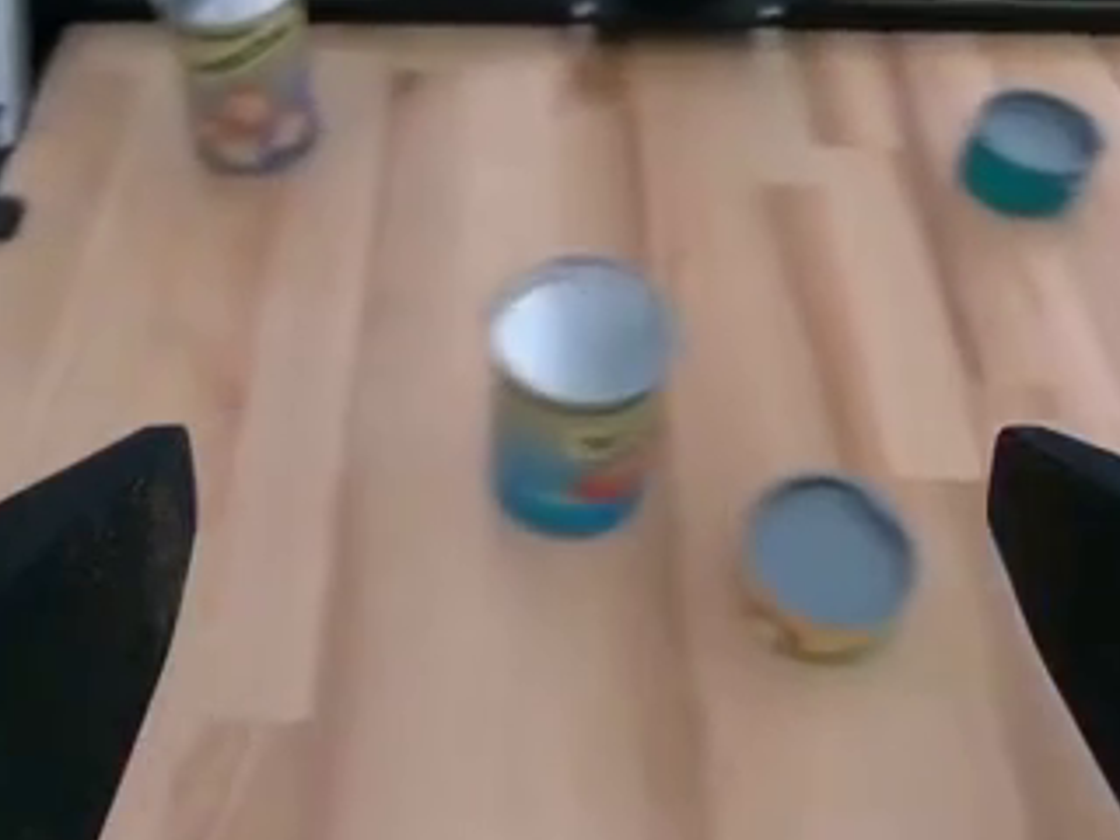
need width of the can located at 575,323 5.8 cm
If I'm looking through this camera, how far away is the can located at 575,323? 41.5 cm
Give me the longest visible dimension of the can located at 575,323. 11.0 cm
